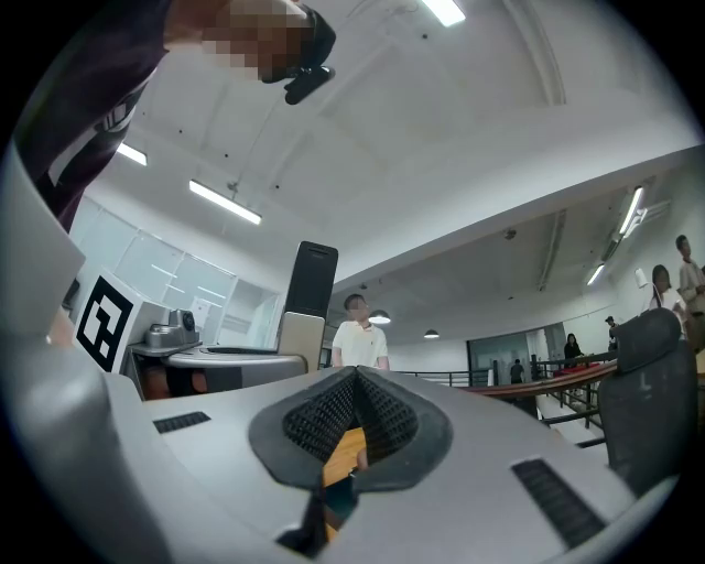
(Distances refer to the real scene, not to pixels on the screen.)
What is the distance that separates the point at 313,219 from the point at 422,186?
243.1 centimetres

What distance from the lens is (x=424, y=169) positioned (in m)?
2.046

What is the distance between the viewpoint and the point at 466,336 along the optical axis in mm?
5149

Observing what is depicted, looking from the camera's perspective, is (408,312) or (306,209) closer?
(306,209)

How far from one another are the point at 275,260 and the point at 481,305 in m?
6.865

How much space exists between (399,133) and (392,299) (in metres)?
4.606

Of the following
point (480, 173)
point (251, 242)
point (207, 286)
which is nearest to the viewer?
point (480, 173)

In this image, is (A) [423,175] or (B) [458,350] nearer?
(A) [423,175]

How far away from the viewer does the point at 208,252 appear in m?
2.958

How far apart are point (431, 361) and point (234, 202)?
7.616 metres

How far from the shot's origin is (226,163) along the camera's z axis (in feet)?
7.759

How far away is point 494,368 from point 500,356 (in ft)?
1.575

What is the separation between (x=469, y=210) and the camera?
132.7 cm

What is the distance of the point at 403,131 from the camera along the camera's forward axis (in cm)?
193.6

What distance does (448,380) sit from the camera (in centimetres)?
539.9

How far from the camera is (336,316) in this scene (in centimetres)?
629.8

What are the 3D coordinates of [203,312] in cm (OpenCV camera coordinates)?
(-296.3, 60.6, 257.6)

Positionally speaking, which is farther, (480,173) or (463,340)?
(463,340)

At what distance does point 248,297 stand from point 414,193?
12.914 feet

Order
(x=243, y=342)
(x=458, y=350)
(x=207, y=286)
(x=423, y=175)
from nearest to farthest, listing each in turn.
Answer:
1. (x=423, y=175)
2. (x=207, y=286)
3. (x=243, y=342)
4. (x=458, y=350)

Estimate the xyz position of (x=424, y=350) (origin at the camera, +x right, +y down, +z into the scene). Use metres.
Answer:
(2.871, 2.839, 6.216)

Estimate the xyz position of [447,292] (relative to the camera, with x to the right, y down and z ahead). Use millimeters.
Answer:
(2964, 351, 4872)

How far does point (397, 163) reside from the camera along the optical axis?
7.857 ft
